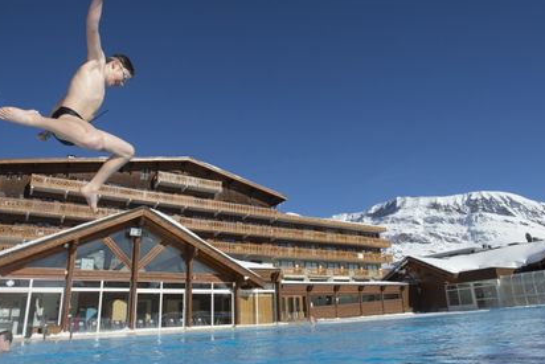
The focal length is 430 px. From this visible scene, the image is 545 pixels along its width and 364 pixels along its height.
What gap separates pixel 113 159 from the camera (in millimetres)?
3768

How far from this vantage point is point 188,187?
1338 inches

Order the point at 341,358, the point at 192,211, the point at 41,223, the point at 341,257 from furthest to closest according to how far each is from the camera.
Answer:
the point at 341,257
the point at 192,211
the point at 41,223
the point at 341,358

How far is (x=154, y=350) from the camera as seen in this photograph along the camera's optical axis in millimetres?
9819

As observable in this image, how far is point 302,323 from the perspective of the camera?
21.8m

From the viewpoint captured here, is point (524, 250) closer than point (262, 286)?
No

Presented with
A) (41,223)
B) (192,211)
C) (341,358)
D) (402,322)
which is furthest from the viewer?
(192,211)

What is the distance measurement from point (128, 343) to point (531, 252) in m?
30.8

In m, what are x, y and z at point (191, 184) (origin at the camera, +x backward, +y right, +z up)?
(-33.95, -6.22, -0.27)

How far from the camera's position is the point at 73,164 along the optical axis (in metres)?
30.0

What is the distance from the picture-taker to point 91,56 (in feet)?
11.7

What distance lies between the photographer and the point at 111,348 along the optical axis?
1064 centimetres

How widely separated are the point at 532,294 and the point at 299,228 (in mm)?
19929

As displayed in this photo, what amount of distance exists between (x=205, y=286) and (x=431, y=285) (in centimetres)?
1972

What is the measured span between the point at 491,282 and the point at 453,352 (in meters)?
26.3

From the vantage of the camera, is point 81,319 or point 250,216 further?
point 250,216

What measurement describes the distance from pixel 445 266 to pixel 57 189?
89.7 feet

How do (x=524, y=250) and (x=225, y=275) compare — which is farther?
(x=524, y=250)

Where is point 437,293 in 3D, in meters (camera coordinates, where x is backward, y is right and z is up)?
(-32.01, 12.72, -8.60)

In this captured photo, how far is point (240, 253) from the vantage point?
110ft

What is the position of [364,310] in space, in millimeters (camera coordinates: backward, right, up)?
(-28702, 6310, -8801)

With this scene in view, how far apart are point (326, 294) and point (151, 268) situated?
12.0 meters

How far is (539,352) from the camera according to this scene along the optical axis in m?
5.10
